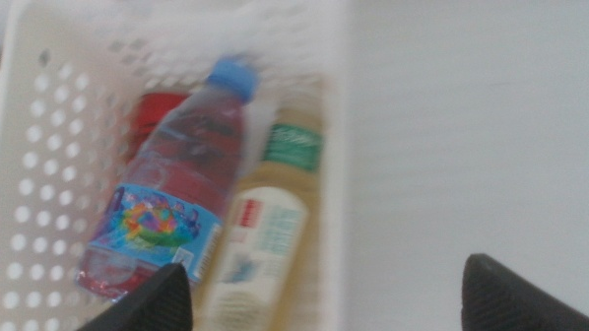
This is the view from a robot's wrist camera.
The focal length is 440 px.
### Left or right of the gripper: the yellowish tea bottle at (x=265, y=247)?
left

### Left or right of the gripper: the white perforated dustbin at (x=27, y=148)?
left

